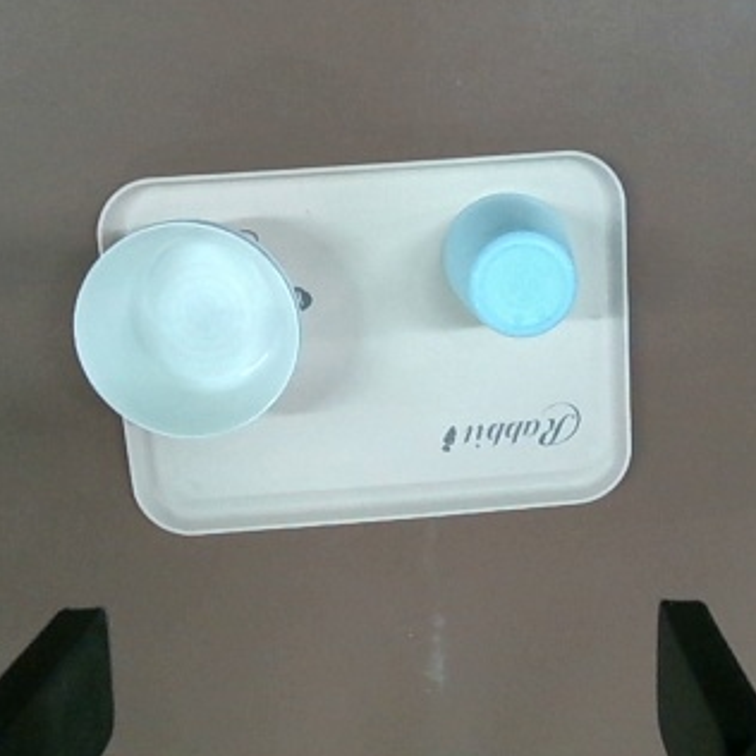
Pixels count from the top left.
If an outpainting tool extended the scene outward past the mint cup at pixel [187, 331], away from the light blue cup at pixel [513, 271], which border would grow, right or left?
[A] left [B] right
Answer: [A]
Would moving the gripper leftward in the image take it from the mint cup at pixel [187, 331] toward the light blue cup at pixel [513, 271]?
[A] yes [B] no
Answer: [B]
